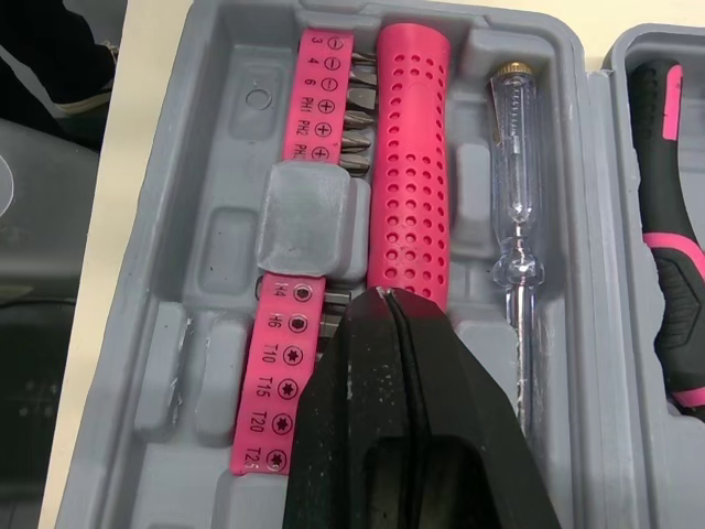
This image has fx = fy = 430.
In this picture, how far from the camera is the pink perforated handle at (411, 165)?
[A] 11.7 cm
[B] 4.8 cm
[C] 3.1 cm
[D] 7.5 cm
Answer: A
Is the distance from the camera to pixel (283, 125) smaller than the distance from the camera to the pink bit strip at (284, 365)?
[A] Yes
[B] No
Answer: B
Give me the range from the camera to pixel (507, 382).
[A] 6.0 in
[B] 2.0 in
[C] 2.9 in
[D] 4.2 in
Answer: D
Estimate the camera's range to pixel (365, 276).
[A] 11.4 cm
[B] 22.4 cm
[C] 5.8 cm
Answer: A
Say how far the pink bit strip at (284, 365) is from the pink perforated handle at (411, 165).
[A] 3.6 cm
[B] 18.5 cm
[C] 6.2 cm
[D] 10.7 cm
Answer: C
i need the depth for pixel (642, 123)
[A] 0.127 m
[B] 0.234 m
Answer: A
